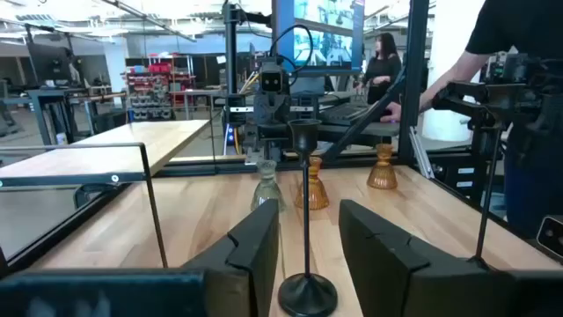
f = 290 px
Under 5 cm from the camera, pixel (271, 234)? Format: JSON -> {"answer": false}
Give me the depth of pixel (405, 187). (Unit: cm) Format: JSON -> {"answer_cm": 62.1}
How far is pixel (94, 48) to pixel (173, 213)? (Unit: cm) Format: JSON -> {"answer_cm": 424.6}
I need to know: is pixel (94, 48) nearer the camera than pixel (256, 278) is? Format: JSON -> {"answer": false}
camera-to-pixel (173, 213) minus camera-to-pixel (393, 289)? (Unit: cm) Format: JSON -> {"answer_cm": 48.7}
camera to pixel (311, 294) distance pls
(Unit: cm) Format: JSON -> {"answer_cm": 30.4}
If you measured straight from pixel (311, 294) to pixel (393, 289) with a ruler, what would you get? (Unit: cm) Format: JSON -> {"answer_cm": 26.4}
